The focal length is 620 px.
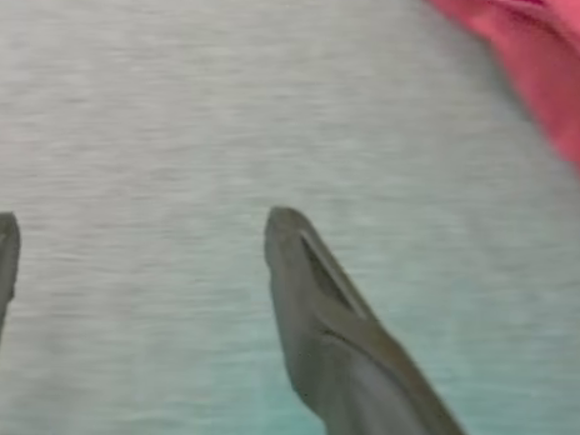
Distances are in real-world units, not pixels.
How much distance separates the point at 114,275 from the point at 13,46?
0.09 metres

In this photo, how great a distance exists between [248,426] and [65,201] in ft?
0.22

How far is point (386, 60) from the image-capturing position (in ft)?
0.63

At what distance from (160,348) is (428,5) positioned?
0.14 metres

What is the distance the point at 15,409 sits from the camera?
0.12 meters

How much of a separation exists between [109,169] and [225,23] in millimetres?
71

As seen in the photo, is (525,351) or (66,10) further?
(66,10)

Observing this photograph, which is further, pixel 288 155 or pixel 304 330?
pixel 288 155

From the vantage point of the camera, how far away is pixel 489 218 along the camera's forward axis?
15.9 centimetres

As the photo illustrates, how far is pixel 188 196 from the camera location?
152 millimetres

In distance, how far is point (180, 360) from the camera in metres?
0.13

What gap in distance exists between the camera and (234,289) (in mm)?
138

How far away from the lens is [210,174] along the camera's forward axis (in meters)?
0.16

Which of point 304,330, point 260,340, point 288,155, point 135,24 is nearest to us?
point 304,330

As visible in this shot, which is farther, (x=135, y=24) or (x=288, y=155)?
(x=135, y=24)

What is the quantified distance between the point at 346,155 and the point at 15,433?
0.10m

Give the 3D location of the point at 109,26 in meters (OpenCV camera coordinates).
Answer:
(-0.058, -0.062, 0.192)

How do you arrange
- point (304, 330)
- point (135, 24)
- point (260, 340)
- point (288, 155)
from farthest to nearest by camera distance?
point (135, 24), point (288, 155), point (260, 340), point (304, 330)

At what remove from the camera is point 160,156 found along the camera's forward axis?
159 mm

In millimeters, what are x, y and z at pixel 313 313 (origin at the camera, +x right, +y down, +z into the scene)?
(3, 13, 91)

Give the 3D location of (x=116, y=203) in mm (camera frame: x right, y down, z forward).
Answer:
(-42, -3, 148)

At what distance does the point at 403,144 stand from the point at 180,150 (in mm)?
57

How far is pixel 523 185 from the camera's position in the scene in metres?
0.17
